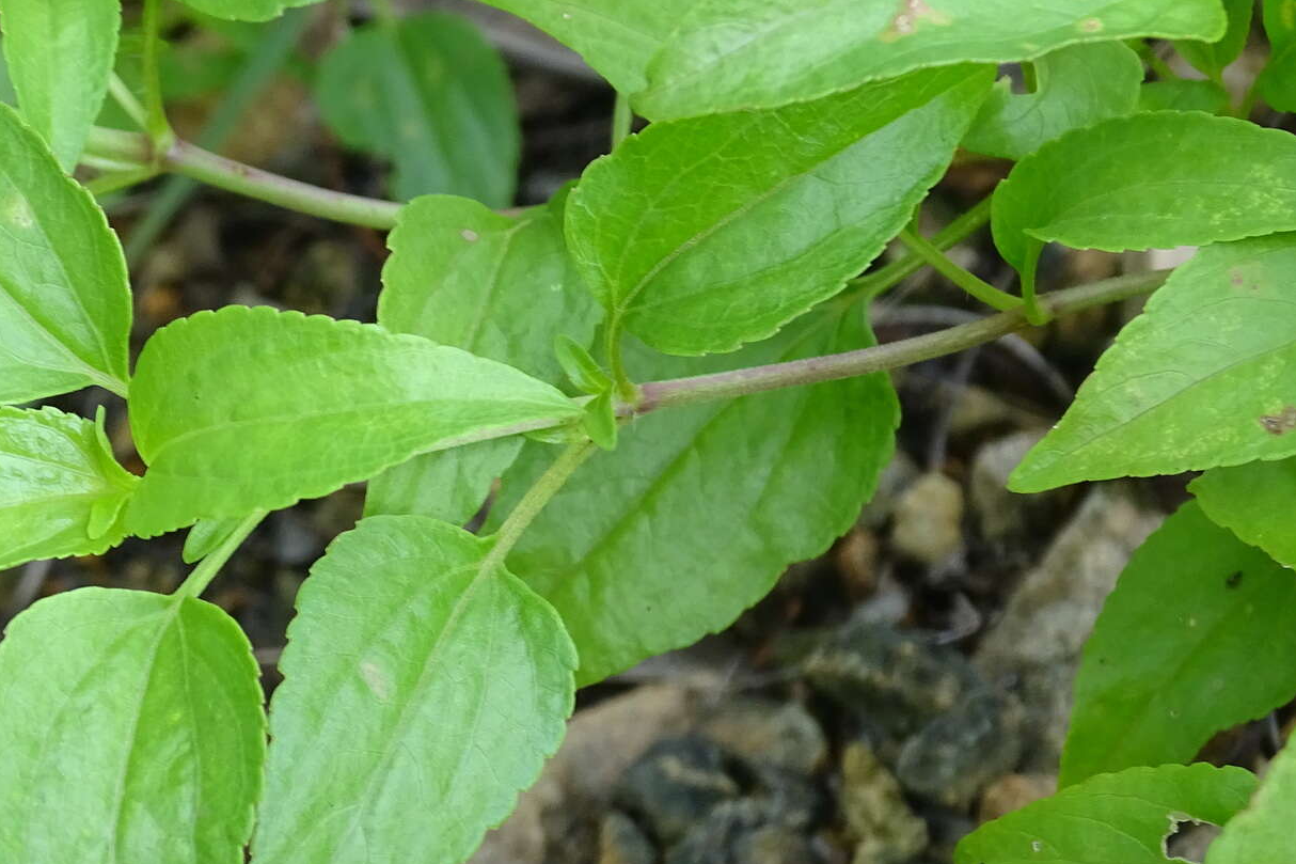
<question>width of the plant stem at column 882, row 356? Give it in centimetres.</question>
<answer>0.2 cm</answer>
<question>Camera distance of the plant stem at column 882, row 356?
1) 18.5 cm
2) 9.0 cm
3) 12.9 cm
4) 26.5 cm</question>
<answer>4</answer>
